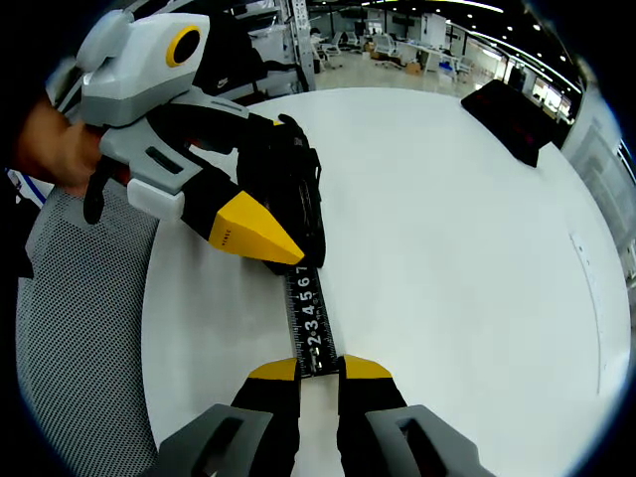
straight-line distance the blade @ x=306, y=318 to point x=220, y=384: 8.8 centimetres
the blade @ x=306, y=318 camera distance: 12.2 centimetres
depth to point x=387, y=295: 14.5 centimetres
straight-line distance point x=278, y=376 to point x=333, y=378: 5.6 centimetres
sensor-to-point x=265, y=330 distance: 14.0 centimetres
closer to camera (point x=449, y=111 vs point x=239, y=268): point x=239, y=268
